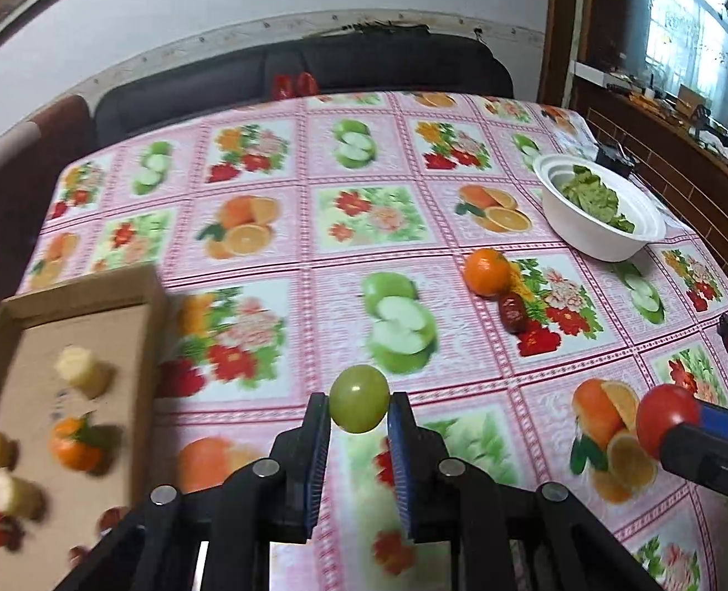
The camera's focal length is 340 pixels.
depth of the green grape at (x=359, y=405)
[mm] Roughly 111 mm
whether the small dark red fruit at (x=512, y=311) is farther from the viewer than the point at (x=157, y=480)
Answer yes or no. Yes
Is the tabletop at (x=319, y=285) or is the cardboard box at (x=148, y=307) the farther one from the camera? The tabletop
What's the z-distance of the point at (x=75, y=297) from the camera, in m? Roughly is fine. Roughly 0.21 m
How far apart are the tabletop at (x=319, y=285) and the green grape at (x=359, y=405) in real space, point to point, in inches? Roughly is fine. Roughly 6 in
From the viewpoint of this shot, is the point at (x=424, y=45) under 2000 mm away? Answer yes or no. Yes
